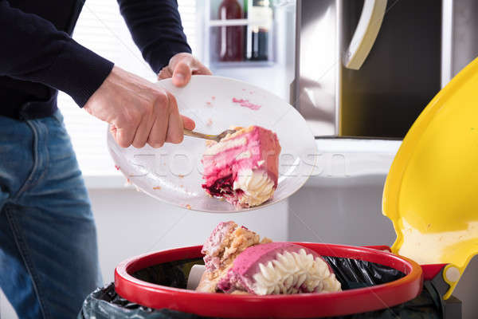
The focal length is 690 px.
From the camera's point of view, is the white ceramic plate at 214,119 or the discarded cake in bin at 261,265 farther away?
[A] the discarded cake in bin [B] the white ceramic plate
[B] the white ceramic plate
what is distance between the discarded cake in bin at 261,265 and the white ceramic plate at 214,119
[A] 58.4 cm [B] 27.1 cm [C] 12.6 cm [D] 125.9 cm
[B] 27.1 cm
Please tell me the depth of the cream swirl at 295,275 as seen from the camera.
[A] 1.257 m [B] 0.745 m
[B] 0.745 m
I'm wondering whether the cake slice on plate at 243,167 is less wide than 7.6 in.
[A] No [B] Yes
[B] Yes
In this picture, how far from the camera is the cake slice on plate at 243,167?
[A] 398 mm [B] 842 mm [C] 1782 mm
[B] 842 mm
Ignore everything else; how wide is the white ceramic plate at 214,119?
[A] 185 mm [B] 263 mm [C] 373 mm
[B] 263 mm
